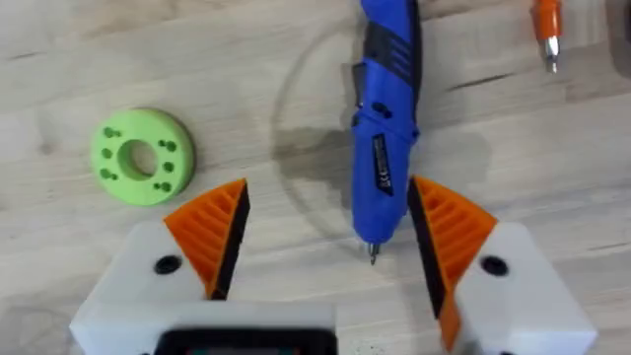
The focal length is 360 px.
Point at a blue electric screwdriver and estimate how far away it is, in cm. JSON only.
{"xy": [384, 117], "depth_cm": 28.3}
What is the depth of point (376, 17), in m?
0.273
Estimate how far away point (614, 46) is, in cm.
29.7
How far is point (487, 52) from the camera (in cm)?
30.5
